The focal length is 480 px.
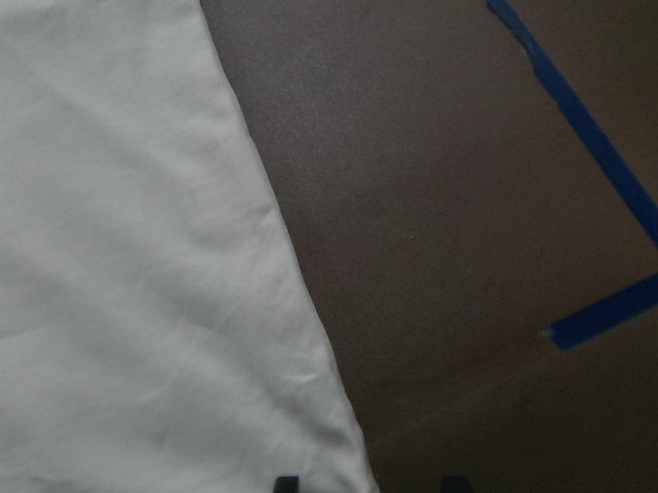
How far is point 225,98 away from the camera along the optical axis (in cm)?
21.0

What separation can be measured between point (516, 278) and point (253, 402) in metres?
0.107

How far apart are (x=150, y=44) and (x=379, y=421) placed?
190 mm

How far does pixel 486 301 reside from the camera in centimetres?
17.8

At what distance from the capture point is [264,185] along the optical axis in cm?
19.7

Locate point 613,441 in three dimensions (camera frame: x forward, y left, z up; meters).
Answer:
(0.162, -0.097, -0.067)

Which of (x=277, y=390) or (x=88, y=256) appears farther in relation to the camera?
(x=88, y=256)

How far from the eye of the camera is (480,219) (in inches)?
7.40

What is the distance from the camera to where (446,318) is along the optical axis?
0.579ft

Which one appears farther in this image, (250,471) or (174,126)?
(174,126)

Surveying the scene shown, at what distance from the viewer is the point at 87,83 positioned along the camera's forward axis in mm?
210

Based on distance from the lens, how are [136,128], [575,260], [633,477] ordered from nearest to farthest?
1. [633,477]
2. [575,260]
3. [136,128]

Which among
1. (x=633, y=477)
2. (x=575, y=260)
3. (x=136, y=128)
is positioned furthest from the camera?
(x=136, y=128)

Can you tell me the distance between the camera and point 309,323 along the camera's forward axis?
17.7 cm

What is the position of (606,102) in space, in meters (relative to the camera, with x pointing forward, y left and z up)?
(0.203, -0.118, 0.061)

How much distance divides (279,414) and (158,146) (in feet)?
0.395

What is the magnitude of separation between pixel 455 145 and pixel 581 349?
93 mm

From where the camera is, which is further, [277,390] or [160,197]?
[160,197]

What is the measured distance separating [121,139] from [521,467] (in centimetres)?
20.0

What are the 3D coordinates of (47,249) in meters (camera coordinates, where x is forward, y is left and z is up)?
(0.191, 0.114, -0.002)

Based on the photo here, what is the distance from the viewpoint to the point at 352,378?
171mm

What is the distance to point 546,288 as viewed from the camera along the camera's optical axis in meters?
0.179

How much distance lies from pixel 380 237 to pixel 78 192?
0.412ft
